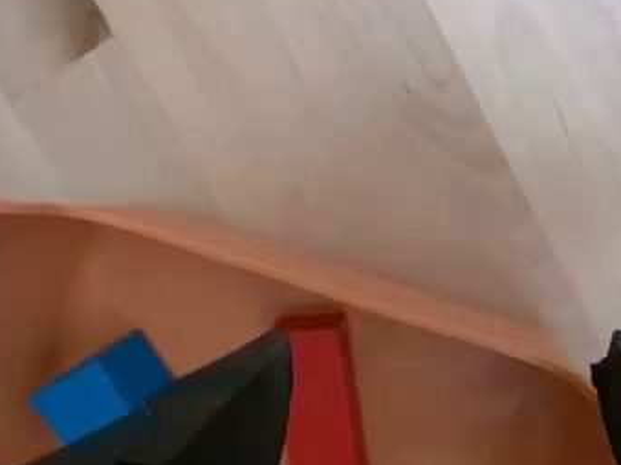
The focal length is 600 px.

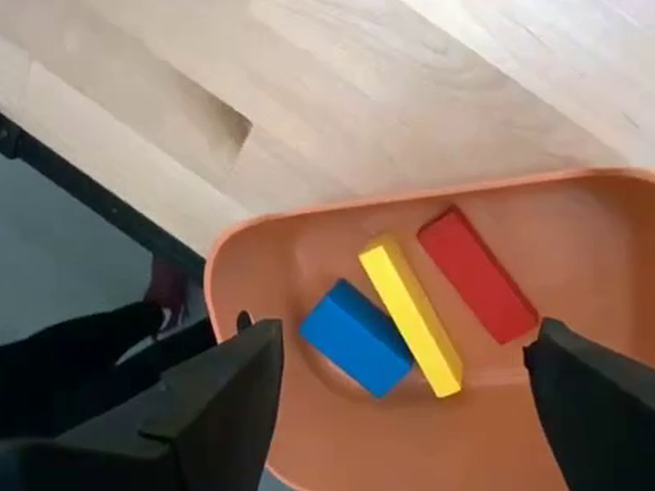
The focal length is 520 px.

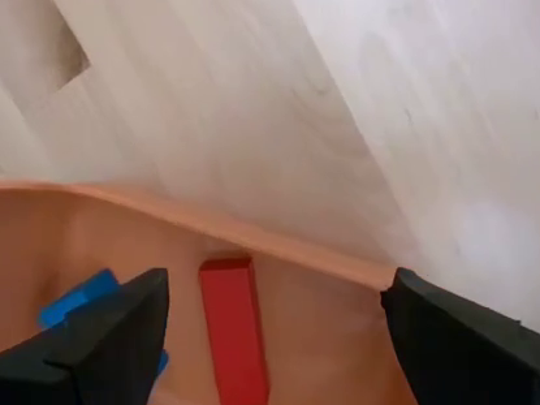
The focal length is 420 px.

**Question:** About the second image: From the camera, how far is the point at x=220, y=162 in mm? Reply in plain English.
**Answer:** The estimated depth of the point at x=220, y=162 from the camera is 305 millimeters.

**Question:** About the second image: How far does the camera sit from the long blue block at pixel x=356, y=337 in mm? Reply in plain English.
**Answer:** From where the picture was taken, the long blue block at pixel x=356, y=337 is about 277 millimeters away.

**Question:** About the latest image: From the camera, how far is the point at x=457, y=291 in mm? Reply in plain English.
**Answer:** In camera coordinates, the point at x=457, y=291 has a depth of 206 millimeters.

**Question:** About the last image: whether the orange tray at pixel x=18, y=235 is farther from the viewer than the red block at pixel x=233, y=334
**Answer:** no

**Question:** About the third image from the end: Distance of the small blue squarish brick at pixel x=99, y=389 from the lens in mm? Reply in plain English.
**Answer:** The distance from the camera to the small blue squarish brick at pixel x=99, y=389 comes out to 201 millimeters.

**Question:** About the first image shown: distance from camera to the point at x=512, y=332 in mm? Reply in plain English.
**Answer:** The camera sees the point at x=512, y=332 at a depth of 172 millimeters.

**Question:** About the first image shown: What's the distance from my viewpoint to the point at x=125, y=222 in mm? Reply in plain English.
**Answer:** Looking through the camera, the point at x=125, y=222 is about 164 millimeters away.

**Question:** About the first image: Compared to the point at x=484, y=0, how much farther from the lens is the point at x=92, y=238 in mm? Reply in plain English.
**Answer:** The depth of the point at x=92, y=238 exceeds that of the point at x=484, y=0 by 40 millimeters.

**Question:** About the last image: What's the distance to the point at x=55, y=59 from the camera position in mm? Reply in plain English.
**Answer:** From the lens, the point at x=55, y=59 is about 199 millimeters away.

